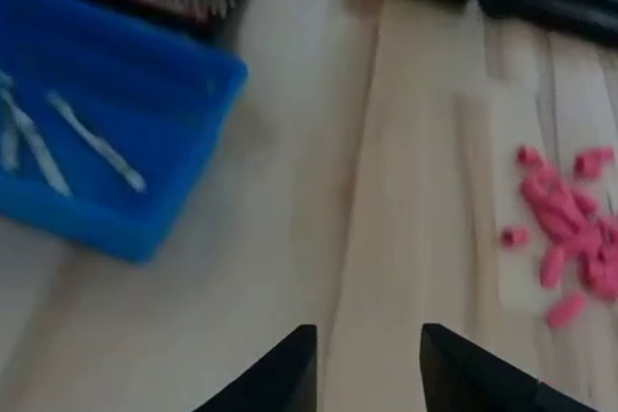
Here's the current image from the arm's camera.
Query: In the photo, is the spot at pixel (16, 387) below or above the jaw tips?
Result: below
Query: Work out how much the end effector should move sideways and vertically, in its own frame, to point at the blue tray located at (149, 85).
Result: left: 0.111 m, up: 0.054 m
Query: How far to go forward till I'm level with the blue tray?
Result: 0.185 m
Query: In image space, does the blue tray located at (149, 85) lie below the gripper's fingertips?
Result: no
